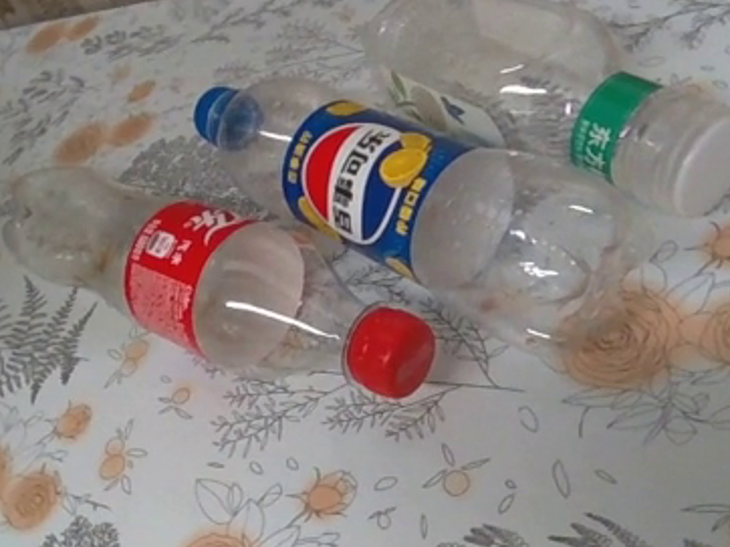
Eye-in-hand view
**Question:** Tell me how far it is between the surface at (484, 53) and the surface at (226, 176).
**Answer:** 16.4 cm

**Question:** What's the z-distance of the surface at (482, 77) from the camera?
**Answer:** 31.8 cm

**Question:** Guess how far the surface at (253, 235) is from the lens.
**Answer:** 30.4 cm

**Question:** what depth is the surface at (337, 467) at
**Answer:** 29.4 cm

**Question:** depth from camera for the surface at (484, 53)
**Answer:** 32.2 cm

**Question:** what is distance of the surface at (226, 176) to the camera
**Answer:** 42.6 cm

**Question:** The surface at (29, 289) — depth?
**Answer:** 42.9 cm

**Question:** distance from camera to the surface at (692, 71)?
**Answer:** 35.6 cm

